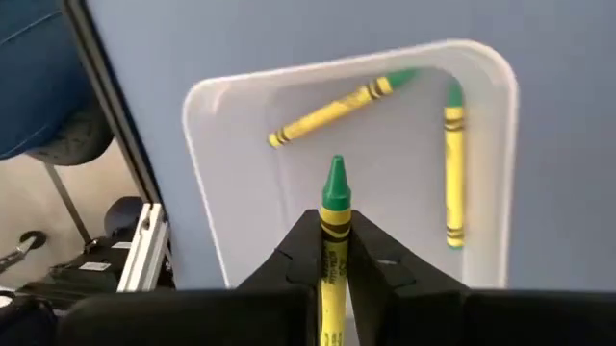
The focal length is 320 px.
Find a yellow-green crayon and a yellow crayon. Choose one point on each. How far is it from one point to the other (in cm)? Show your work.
Yellow-green crayon: pixel (381, 86), depth ≈ 15.8 cm
Yellow crayon: pixel (454, 110), depth ≈ 14.9 cm
Gap in the image plane ≈ 3.5 cm
Depth gap = 15.8 − 14.9 = 0.9 cm
Straight-line distance = √(gap in the image plane² + depth gap²) = √(3.5² + 0.9²) = 3.6 cm
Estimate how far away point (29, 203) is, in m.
1.443
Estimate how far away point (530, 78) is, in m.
0.142
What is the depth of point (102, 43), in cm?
22.1
